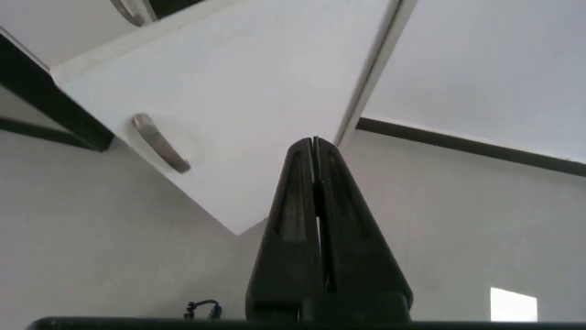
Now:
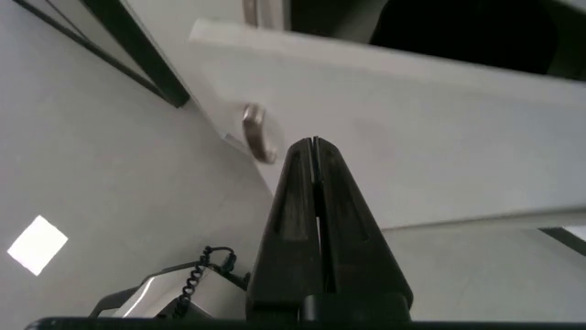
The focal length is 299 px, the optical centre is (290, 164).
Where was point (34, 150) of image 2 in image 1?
out of view
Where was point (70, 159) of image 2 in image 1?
out of view
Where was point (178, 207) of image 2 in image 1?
[127, 243]
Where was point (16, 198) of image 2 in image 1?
out of view
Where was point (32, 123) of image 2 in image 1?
out of view
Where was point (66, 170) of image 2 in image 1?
out of view
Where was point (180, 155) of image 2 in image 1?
[116, 194]
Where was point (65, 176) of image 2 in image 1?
out of view
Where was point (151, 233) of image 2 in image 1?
[106, 278]
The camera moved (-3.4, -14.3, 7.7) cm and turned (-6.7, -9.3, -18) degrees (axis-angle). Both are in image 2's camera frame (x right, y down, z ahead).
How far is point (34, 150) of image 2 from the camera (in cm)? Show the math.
In image 1: out of view, so can't triangulate
Depth by eye ≈ 102.4 cm
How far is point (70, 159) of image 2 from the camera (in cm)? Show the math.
In image 1: out of view, so can't triangulate
Depth by eye ≈ 100.3 cm
